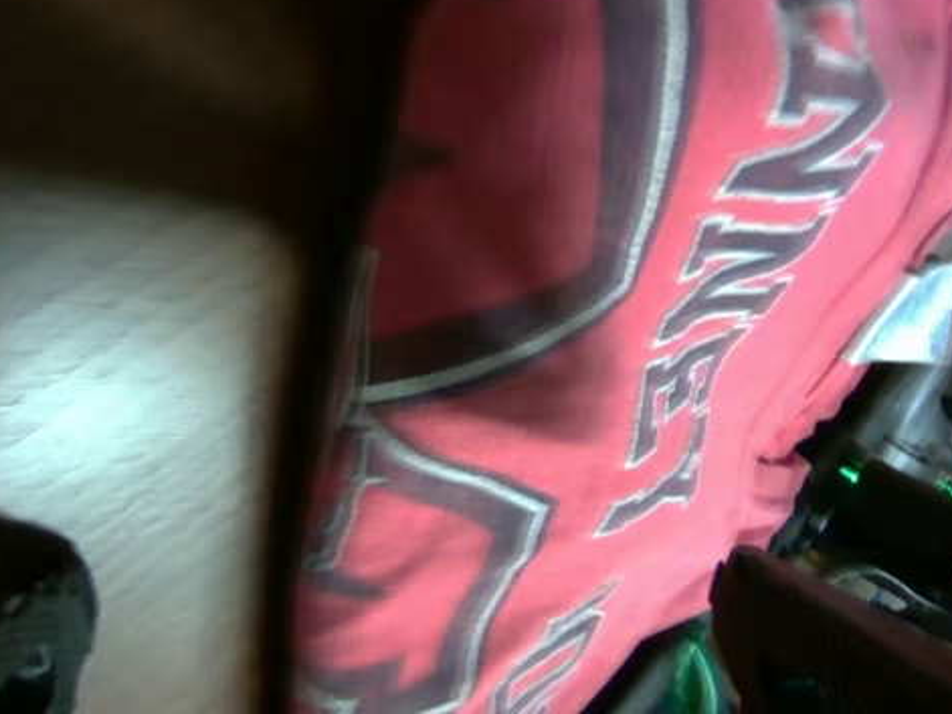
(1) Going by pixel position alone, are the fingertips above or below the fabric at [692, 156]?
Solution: Below.
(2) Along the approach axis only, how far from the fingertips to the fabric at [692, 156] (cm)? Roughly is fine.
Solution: 1 cm.
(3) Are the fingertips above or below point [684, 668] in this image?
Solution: Above.
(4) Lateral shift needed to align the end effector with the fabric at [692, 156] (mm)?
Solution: 36 mm right.
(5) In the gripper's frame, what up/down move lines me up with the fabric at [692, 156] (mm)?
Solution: 59 mm up.
